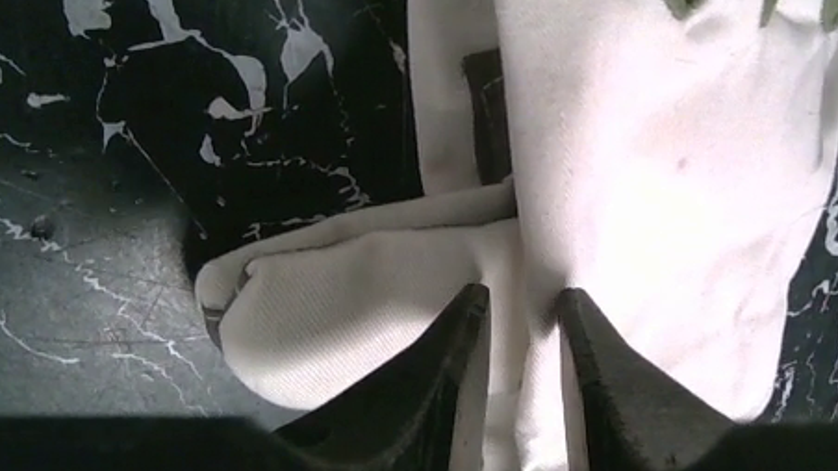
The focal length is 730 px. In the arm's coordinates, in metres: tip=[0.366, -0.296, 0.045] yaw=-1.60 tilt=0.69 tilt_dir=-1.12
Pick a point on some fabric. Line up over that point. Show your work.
Fabric: pixel (675, 130)
Spot straight below the gripper: (523, 301)
Gap right in the image ≈ 0.042 m
Gap up in the image ≈ 0.026 m
Image right, in the arm's axes = (cos(yaw), sin(yaw)) = (cos(-1.60), sin(-1.60)) = (-0.029, -1.000)
Image up, in the arm's axes = (-sin(yaw), cos(yaw)) = (1.000, -0.029)
Move = gap right × image right + gap up × image up = 0.042 × (-0.029, -1.000) + 0.026 × (1.000, -0.029) = (0.025, -0.043) m
New position = tip + move = (0.366, -0.296) + (0.025, -0.043) = (0.391, -0.339) m
Distance to move = √(0.025² + (-0.043)²) = 0.050 m
Lined up already (within 0.02 m)? 0.050 ≥ 0.02, so no
